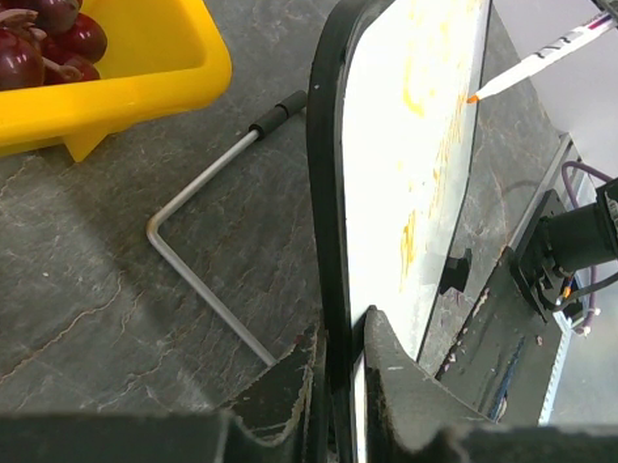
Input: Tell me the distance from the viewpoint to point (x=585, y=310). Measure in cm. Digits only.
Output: 55.7
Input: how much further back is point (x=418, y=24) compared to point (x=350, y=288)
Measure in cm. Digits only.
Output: 2.6
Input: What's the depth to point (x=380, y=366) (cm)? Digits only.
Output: 10.0
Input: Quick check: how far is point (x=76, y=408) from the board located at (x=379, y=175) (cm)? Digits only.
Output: 13.8
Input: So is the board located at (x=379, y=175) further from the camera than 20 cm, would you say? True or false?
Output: False
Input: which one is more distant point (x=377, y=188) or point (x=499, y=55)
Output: point (x=499, y=55)
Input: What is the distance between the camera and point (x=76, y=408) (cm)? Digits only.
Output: 18.6
